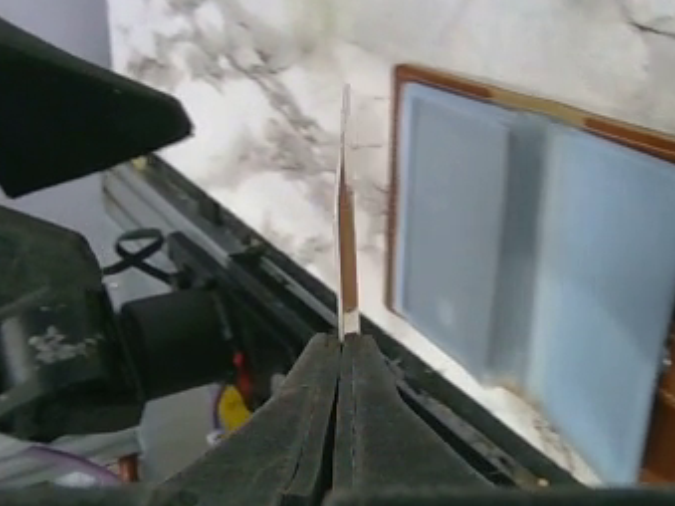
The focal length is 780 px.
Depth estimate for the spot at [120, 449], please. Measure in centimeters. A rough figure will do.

Roughly 76 centimeters

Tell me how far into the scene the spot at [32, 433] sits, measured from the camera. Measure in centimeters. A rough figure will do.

Roughly 42 centimeters

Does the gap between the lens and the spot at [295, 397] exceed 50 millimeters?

Yes

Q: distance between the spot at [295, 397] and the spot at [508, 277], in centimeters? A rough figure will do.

Roughly 16 centimeters

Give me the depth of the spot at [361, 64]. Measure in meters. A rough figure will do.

Roughly 0.33 meters

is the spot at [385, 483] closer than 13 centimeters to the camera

Yes

